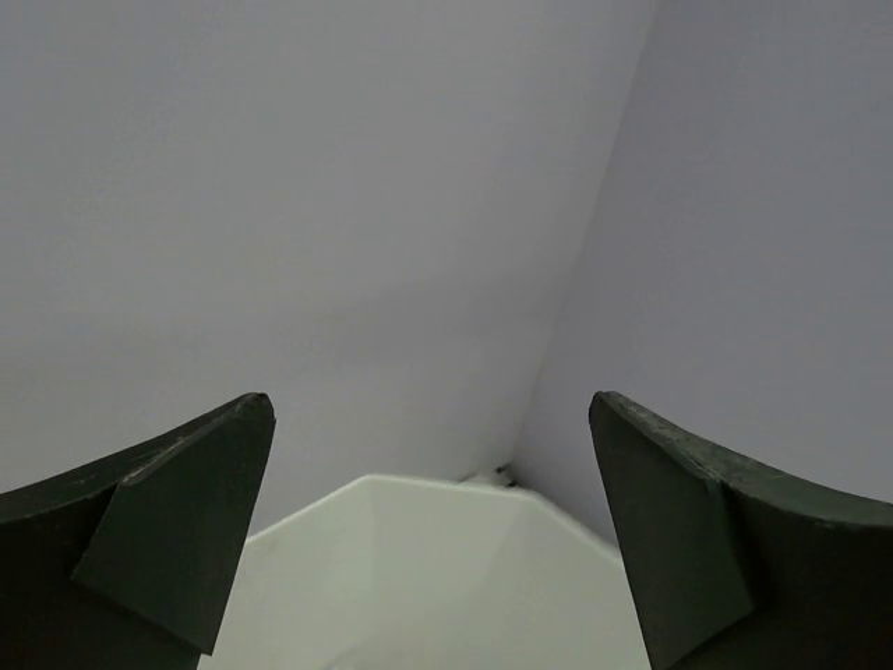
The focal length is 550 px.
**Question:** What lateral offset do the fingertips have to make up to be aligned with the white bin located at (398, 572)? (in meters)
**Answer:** left by 0.020 m

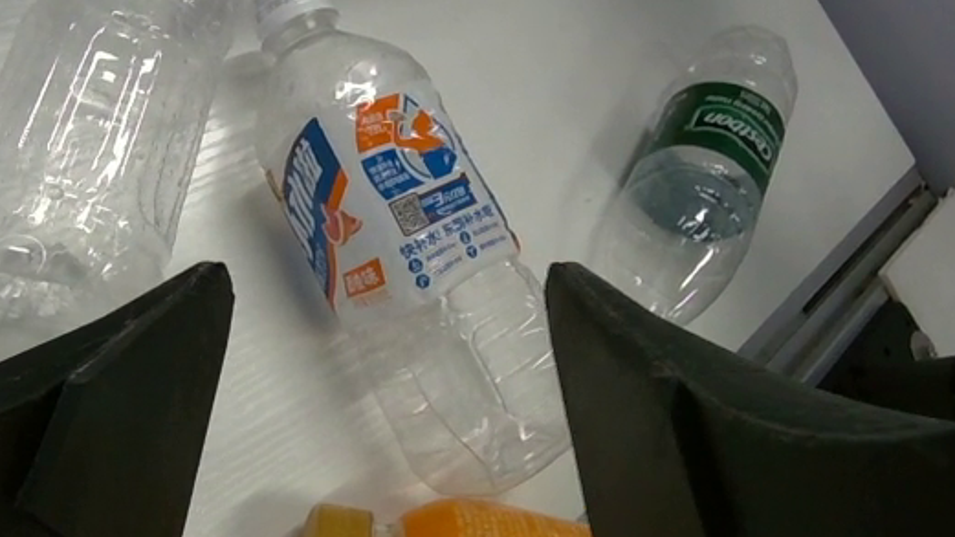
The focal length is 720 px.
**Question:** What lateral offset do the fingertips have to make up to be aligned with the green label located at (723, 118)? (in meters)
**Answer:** right by 0.159 m

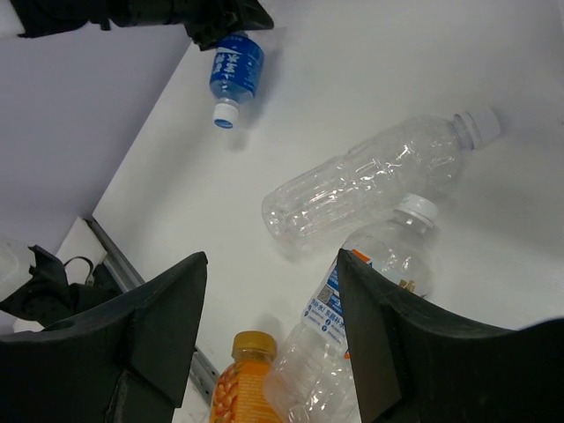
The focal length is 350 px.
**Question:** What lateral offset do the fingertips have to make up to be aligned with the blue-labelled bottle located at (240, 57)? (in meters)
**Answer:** left by 0.048 m

